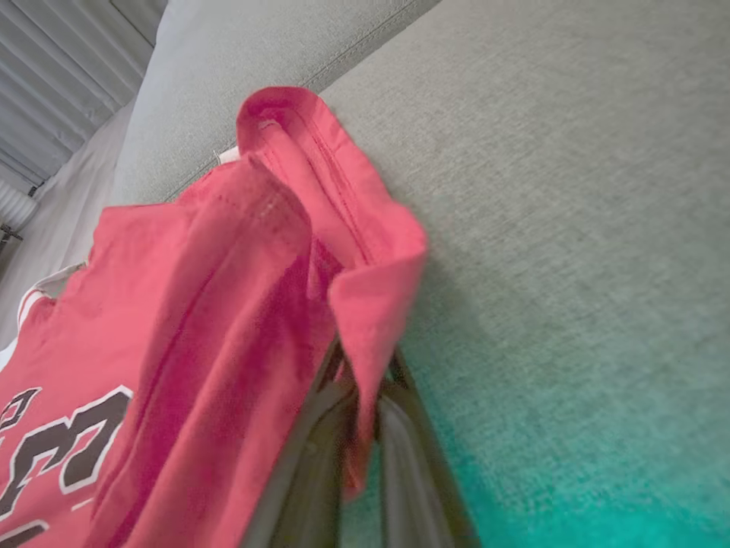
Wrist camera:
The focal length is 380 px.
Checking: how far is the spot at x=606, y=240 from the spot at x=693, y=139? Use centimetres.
around 3.9 cm

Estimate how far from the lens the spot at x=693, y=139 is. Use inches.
around 4.0 in

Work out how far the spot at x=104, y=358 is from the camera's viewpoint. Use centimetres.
around 17.2 cm

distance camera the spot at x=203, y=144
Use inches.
around 16.6 in

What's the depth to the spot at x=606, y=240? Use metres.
around 0.097 m

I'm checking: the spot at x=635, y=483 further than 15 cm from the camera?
no

